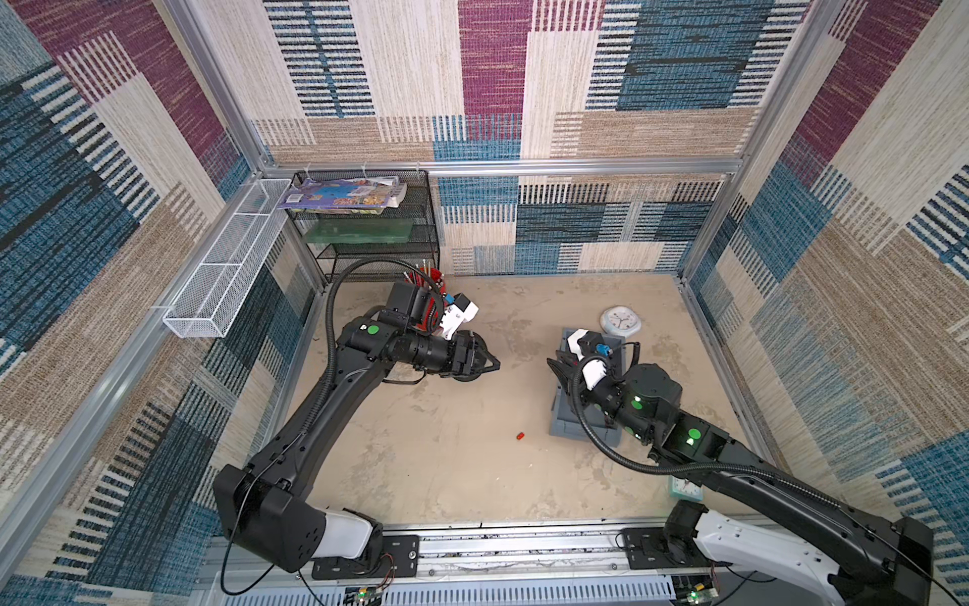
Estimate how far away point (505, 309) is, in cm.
115.6
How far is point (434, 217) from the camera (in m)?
1.08
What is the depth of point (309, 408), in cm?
46.0
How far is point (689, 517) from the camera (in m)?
0.67
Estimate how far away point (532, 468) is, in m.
0.86
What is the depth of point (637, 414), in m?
0.54
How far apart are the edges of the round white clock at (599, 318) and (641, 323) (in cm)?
11.6
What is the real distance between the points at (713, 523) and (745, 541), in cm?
5.5
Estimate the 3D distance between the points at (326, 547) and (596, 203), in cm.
98.9
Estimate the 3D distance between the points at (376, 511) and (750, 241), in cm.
109.1
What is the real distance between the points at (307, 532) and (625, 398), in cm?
43.4
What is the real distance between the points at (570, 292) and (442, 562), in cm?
79.3
